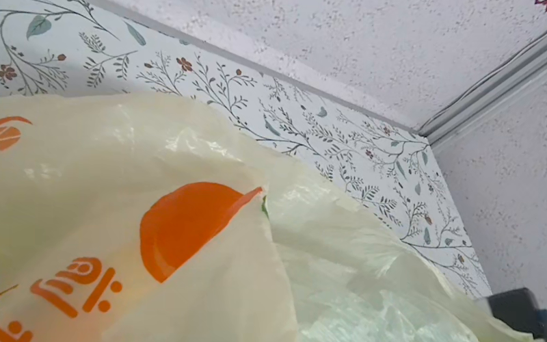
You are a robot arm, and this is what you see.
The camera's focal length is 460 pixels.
Prompt: How much further from the lens than the spot at pixel [165, 38] is the spot at pixel [505, 194]?
Response: Approximately 27.5 centimetres

Prompt: Could you check which is nearer to the camera, the spot at pixel [165, 35] or the spot at pixel [545, 192]?
Response: The spot at pixel [165, 35]

Prompt: Is the spot at pixel [247, 116] further back in the scene than the spot at pixel [277, 28]?
Response: Nope

Prompt: Find the distance between the spot at pixel [442, 104] and the camera.
Response: Approximately 82.5 centimetres

